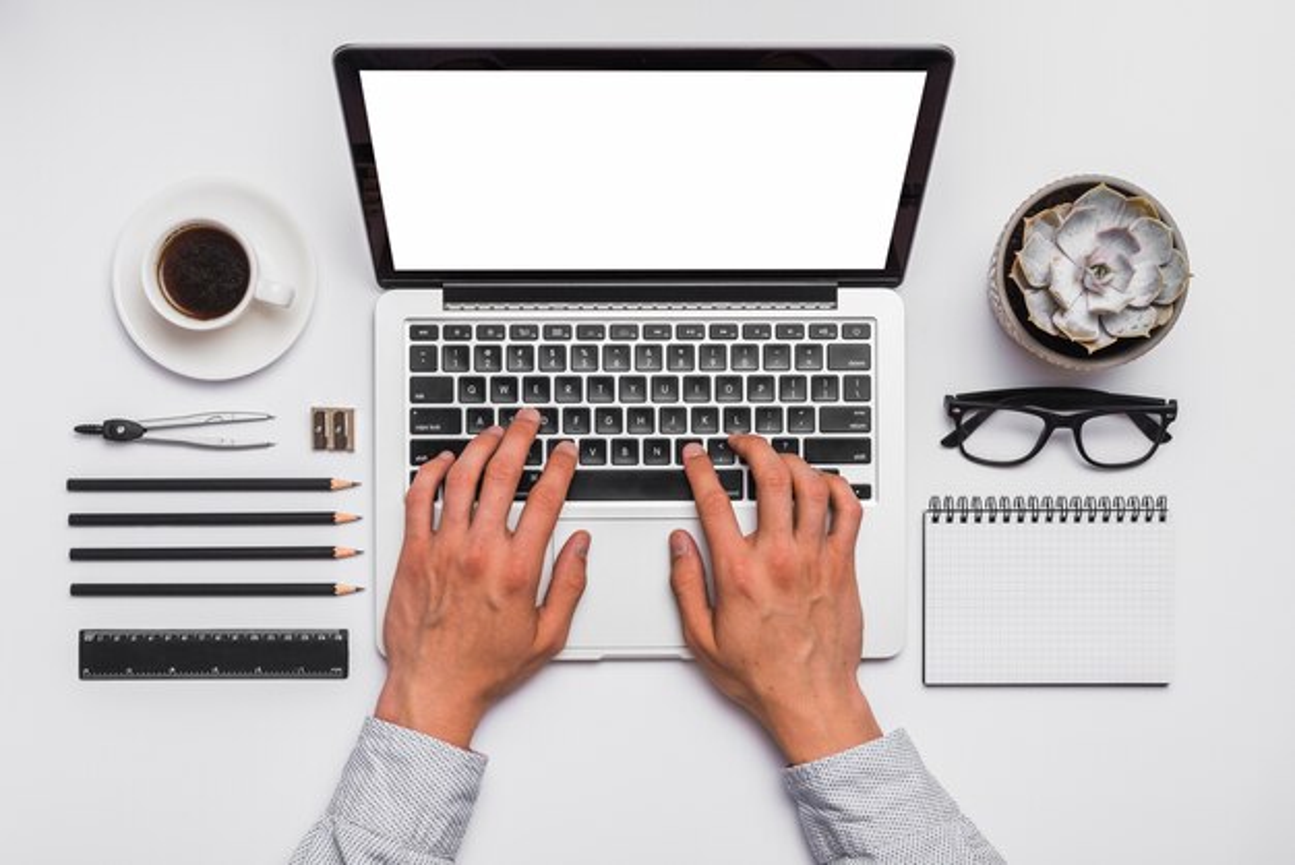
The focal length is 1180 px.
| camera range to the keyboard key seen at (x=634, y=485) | 68.9 cm |
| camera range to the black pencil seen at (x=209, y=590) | 70.7 cm |
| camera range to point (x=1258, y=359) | 72.3 cm |
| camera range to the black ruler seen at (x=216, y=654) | 70.7 cm |
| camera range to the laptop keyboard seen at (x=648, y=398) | 68.9 cm |
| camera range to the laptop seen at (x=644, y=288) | 69.1 cm |
